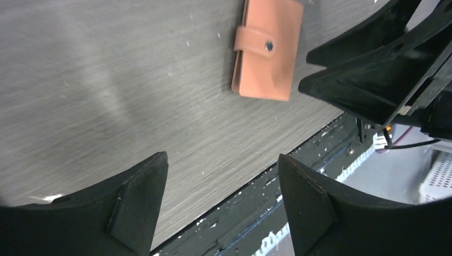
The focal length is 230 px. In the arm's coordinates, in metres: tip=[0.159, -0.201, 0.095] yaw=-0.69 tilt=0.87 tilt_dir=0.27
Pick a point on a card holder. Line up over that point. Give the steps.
Card holder: at (267, 34)
Where the gripper would land: (171, 133)
Gap right in the image: about 0.090 m
Gap up in the image: about 0.094 m
Image right, in the arm's axes = (cos(yaw), sin(yaw)) = (cos(-0.69), sin(-0.69)) = (0.771, -0.637)
Image up, in the arm's axes = (-sin(yaw), cos(yaw)) = (0.637, 0.771)
Move = gap right * image right + gap up * image up = 0.090 * (0.771, -0.637) + 0.094 * (0.637, 0.771) = (0.129, 0.015) m
Goal = tip + move = (0.159, -0.201) + (0.129, 0.015) = (0.288, -0.186) m
Distance to move = sqrt(0.129^2 + 0.015^2) = 0.130 m
Already lined up (within 0.02 m)? 0.130 >= 0.02, so no
